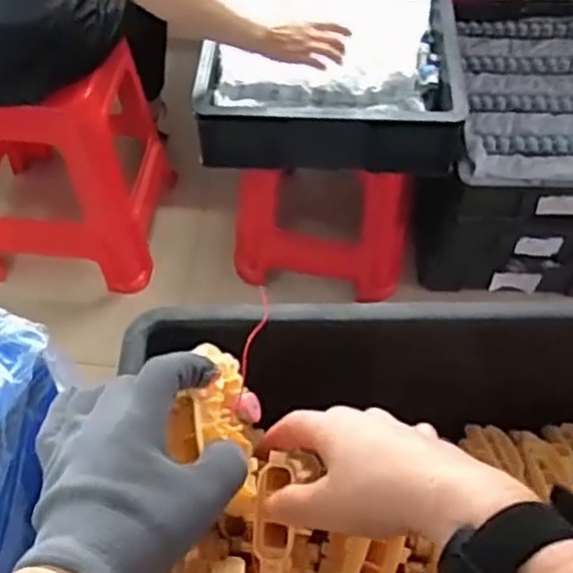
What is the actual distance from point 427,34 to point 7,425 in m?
1.04

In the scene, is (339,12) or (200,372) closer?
(200,372)

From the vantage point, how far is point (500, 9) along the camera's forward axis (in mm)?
1698

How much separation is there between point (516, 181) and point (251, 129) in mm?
540

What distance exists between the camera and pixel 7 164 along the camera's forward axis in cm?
169.2

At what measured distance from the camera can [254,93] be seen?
113.6cm

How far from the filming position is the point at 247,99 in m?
1.14

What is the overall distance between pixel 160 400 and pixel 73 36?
3.362 feet

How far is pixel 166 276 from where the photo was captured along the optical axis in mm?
1564

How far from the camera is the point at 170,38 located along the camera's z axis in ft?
5.36

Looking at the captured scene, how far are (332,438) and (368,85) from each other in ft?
2.83

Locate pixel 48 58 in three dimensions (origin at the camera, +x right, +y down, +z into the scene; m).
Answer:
(-0.409, -0.392, 1.243)

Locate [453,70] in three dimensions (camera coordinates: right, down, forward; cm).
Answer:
(25.9, -33.6, 115.5)

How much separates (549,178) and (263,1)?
0.60m

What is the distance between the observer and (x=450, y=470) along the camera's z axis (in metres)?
0.33

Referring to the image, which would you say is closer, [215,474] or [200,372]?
[215,474]

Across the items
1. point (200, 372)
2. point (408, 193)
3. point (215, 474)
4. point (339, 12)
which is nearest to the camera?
point (215, 474)

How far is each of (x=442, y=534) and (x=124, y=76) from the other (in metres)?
1.30

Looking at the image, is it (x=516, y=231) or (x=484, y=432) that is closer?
(x=484, y=432)

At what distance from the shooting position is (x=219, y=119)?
1.09 meters

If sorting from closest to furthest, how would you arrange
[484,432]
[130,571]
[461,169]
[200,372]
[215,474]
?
[130,571]
[215,474]
[200,372]
[484,432]
[461,169]

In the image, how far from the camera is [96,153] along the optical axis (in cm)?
136.7

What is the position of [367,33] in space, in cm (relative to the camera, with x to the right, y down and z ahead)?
(12.7, -40.0, 116.8)
